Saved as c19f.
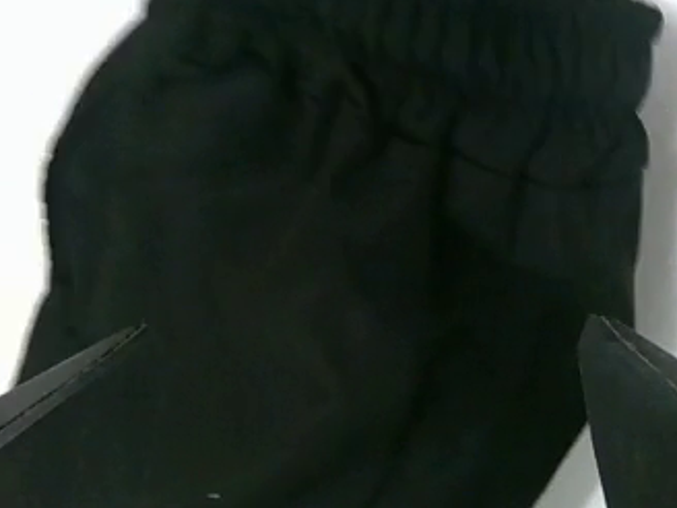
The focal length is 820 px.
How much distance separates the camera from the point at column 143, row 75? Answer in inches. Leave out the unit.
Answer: 9.7
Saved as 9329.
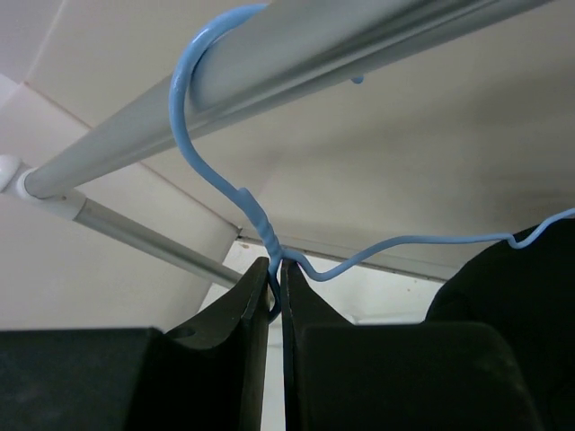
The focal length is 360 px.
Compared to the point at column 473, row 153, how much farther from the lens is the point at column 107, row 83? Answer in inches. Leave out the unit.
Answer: 8.9
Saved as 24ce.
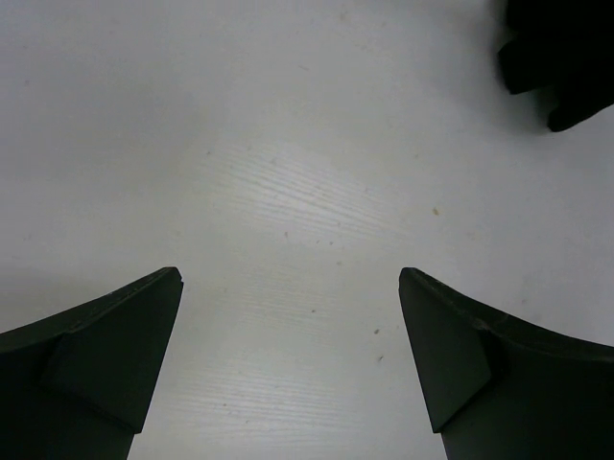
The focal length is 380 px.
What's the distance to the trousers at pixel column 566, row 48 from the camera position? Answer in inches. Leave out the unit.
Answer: 13.9
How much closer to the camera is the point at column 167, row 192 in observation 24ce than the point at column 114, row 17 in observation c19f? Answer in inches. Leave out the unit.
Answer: 1.9
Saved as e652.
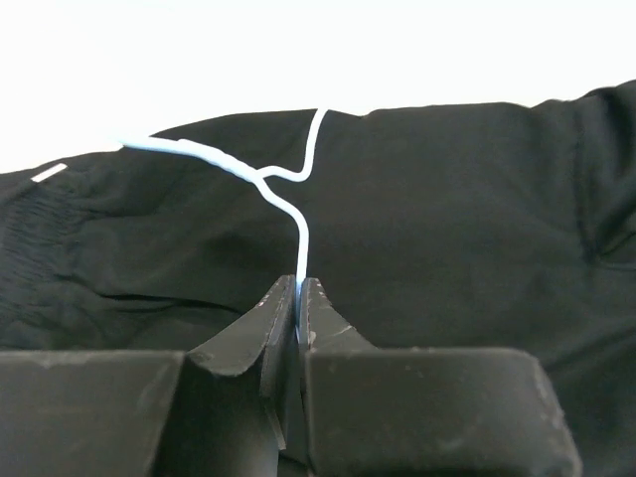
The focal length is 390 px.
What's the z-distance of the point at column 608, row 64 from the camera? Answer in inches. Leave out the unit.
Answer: 11.4
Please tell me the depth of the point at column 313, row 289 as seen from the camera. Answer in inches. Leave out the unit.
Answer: 5.0
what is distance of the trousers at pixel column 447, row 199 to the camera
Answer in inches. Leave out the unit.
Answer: 9.5
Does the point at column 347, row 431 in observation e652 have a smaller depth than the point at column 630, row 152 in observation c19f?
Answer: yes
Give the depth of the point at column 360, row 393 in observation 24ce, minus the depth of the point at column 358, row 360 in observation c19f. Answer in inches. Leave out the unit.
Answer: 4.6
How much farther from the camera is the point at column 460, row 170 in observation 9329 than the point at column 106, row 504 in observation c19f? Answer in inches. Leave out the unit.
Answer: 7.7
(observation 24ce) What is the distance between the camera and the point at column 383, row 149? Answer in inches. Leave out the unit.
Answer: 14.1
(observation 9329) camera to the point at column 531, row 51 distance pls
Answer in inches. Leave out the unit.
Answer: 7.8
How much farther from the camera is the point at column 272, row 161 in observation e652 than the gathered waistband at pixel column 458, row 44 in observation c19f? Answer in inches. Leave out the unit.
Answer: 2.3
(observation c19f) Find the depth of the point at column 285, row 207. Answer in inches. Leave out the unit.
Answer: 9.3
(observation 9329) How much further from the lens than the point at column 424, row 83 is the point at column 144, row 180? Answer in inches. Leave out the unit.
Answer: 22.8
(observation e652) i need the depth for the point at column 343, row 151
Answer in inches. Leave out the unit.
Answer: 10.4
